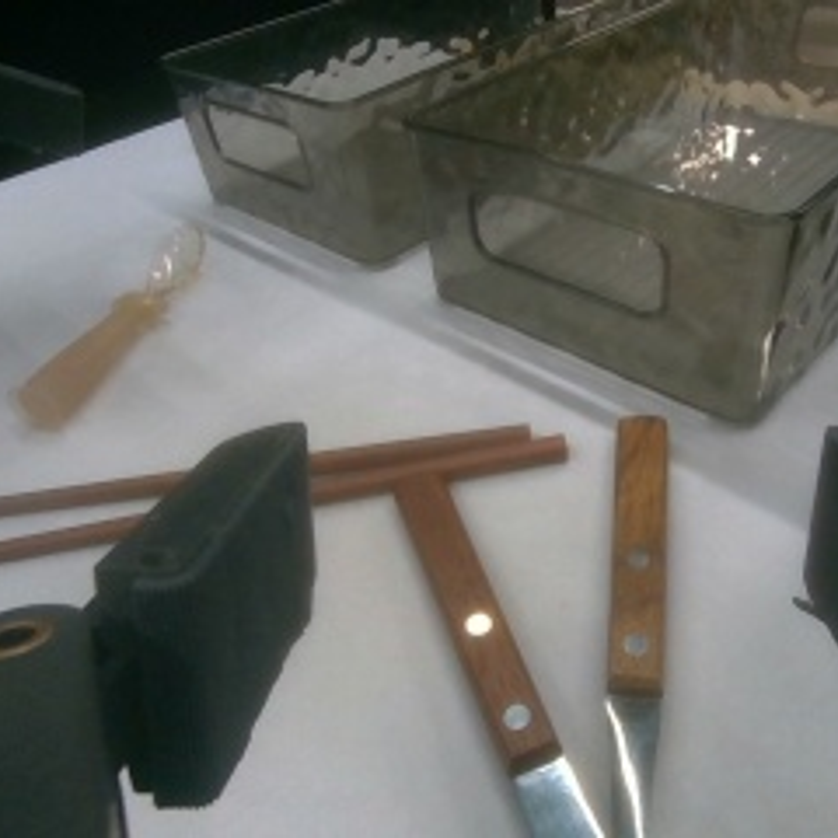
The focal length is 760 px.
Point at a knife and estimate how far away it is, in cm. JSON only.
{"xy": [546, 787], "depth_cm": 16.6}
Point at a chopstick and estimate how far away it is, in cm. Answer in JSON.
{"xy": [494, 459], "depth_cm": 24.5}
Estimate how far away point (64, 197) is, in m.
0.452
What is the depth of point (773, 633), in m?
0.194
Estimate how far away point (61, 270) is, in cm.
38.3
